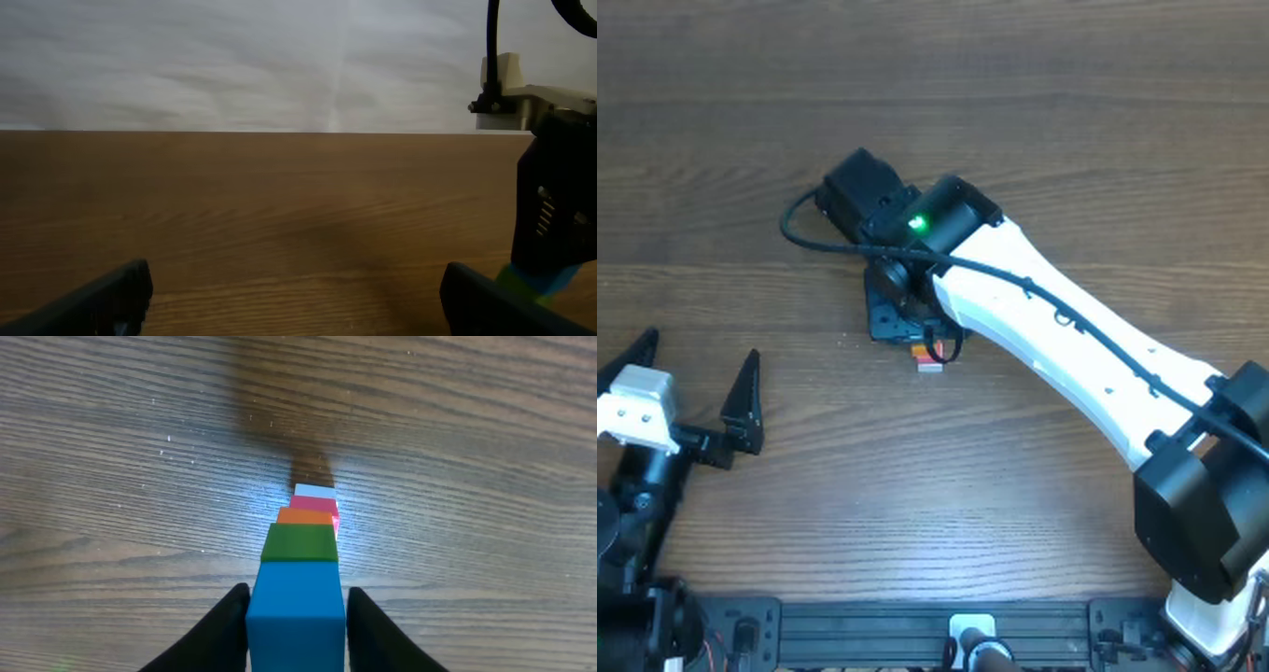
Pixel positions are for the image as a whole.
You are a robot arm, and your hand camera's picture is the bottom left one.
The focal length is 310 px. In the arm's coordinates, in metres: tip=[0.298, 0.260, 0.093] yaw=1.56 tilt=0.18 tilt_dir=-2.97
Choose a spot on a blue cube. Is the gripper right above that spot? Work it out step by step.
Blue cube: at (296, 625)
Going straight down, the gripper lands at: (297, 600)
Error right in the picture ≈ 0.000 m
Error up in the picture ≈ 0.003 m
Picture right, in the arm's axes = (cos(yaw), sin(yaw)) = (cos(1.56), sin(1.56)) = (0.011, 1.000)
Picture up, in the arm's axes = (-sin(yaw), cos(yaw)) = (-1.000, 0.011)
Move = error right × picture right + error up × picture up = 0.000 × (0.011, 1.000) + 0.003 × (-1.000, 0.011) = (-0.003, 0.000) m
Goal = tip + move = (0.298, 0.260) + (-0.003, 0.000) = (0.295, 0.260) m
Distance to move = √((-0.003)² + 0.000²) = 0.003 m
Lined up (within 0.02 m)? 0.003 < 0.02, so yes
